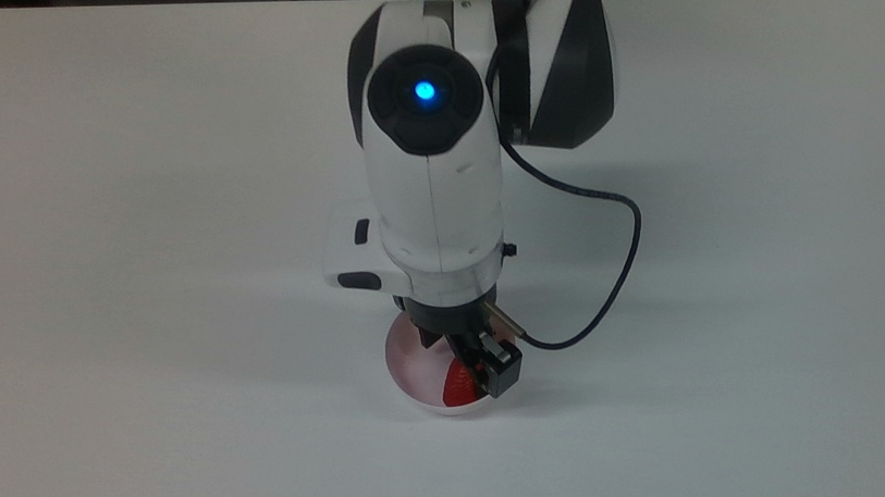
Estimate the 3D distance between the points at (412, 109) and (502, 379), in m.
0.280
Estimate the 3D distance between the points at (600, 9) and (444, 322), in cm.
25.2
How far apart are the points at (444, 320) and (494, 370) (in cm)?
6.3
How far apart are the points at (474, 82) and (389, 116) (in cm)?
5.5
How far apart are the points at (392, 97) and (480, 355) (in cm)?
28.9
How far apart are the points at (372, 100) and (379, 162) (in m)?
0.036
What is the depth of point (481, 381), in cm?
81.9
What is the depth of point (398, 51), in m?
0.578
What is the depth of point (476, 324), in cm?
75.3
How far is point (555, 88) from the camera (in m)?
0.639
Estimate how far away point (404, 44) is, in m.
0.598
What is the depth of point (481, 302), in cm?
73.3
